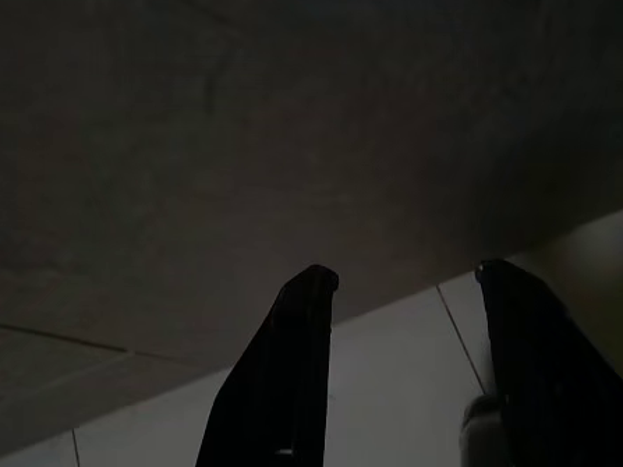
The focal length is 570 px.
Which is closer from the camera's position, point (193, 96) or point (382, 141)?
point (193, 96)

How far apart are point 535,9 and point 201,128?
0.15 meters

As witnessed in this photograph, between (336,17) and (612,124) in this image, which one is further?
(612,124)

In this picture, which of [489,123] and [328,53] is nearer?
[328,53]

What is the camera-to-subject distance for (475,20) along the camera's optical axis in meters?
0.22

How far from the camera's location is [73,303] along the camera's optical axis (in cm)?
34.3

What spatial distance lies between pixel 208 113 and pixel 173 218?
0.273 feet

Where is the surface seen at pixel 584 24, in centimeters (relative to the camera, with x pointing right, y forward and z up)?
(12.5, 24.6, 9.6)

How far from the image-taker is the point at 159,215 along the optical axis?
280 millimetres

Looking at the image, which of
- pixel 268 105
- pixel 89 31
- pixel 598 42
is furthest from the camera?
pixel 598 42

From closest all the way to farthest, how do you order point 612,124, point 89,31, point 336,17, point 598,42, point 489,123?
point 89,31
point 336,17
point 598,42
point 489,123
point 612,124

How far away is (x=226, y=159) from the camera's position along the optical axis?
25.4 centimetres

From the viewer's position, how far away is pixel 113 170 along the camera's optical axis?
234 millimetres

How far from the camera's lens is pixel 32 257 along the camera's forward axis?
278 millimetres

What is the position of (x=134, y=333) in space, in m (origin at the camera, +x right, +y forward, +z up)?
(-0.132, 0.438, -0.075)

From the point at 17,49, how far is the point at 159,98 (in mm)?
48

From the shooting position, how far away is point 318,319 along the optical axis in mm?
93

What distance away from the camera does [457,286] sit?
68.7 centimetres

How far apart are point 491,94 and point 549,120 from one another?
0.08 m

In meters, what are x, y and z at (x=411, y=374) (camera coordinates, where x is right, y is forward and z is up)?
(0.120, 0.681, -0.168)

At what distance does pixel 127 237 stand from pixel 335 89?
0.13 metres

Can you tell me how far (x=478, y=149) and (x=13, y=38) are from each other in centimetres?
25.4

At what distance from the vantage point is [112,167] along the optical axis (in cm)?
23.2
